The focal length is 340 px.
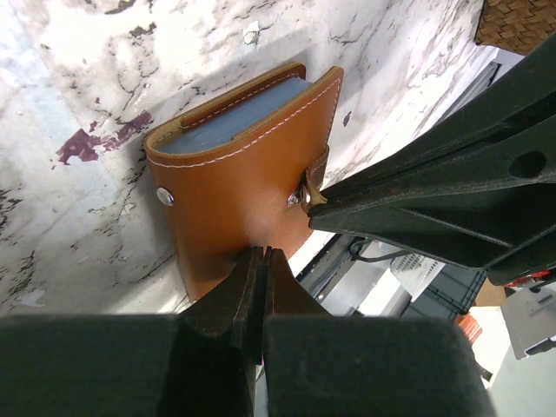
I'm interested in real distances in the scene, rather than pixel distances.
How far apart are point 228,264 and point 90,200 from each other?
0.196ft

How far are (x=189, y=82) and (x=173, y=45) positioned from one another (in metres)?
0.012

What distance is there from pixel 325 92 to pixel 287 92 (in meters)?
0.013

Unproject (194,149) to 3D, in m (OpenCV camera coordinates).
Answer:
(-0.025, -0.018, 0.098)

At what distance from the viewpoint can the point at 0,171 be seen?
0.072 m

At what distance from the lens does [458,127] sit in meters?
0.119

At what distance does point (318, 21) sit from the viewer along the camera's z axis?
0.130 meters

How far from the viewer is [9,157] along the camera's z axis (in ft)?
0.235

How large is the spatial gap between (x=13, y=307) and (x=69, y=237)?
0.023 meters

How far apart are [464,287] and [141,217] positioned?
2.784 metres

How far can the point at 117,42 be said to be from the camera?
0.251 feet

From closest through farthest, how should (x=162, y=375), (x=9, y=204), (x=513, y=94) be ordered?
(x=162, y=375) < (x=9, y=204) < (x=513, y=94)

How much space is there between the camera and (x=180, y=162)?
0.091m

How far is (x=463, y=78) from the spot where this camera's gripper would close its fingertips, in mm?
401

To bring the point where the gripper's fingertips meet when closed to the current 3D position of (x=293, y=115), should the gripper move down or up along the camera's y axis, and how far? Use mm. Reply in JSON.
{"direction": "up", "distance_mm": 50}

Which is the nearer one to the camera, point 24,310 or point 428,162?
point 24,310

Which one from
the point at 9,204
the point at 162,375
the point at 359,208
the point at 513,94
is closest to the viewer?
the point at 162,375

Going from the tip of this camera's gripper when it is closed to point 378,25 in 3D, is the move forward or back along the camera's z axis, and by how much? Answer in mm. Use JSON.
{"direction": "forward", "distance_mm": 21}

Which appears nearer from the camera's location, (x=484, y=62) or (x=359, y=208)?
(x=359, y=208)

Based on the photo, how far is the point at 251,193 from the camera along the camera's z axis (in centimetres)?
11.7

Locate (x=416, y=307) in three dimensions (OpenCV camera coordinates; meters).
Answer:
(0.973, 0.676, 2.430)

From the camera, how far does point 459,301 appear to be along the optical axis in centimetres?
242.9

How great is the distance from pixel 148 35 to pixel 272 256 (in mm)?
80

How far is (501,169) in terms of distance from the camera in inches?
4.20

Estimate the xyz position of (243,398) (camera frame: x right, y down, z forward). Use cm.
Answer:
(-0.8, 3.8, 6.9)

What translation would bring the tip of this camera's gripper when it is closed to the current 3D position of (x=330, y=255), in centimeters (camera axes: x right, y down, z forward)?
(5.9, 2.6, 20.7)

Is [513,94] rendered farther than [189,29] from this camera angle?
Yes
